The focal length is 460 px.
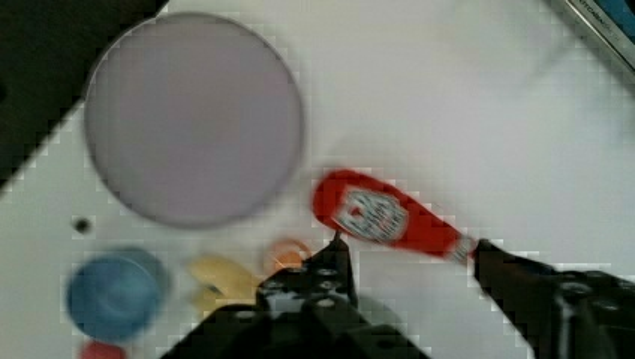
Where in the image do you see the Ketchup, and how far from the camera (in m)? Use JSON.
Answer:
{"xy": [381, 217], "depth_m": 0.510}

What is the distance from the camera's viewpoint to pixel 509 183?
53.8 cm

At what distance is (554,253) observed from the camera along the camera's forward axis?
0.534m

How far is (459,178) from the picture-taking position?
0.539 meters

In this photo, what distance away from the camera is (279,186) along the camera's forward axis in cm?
53.7

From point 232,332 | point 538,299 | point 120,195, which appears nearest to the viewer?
point 232,332

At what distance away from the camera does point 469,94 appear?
545 mm

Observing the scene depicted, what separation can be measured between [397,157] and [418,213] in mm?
72

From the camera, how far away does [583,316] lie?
11.4 centimetres

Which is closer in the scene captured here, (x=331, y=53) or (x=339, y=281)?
(x=339, y=281)

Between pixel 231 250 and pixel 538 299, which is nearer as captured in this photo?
pixel 538 299

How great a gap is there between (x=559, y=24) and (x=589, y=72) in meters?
0.066

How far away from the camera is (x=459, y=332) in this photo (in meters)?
0.530

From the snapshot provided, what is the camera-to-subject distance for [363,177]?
0.525 metres

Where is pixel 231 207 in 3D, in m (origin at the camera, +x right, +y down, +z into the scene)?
(-0.106, 0.039, 0.531)

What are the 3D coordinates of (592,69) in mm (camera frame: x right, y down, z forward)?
(316, -122, 544)

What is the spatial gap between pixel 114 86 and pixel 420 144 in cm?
35.4
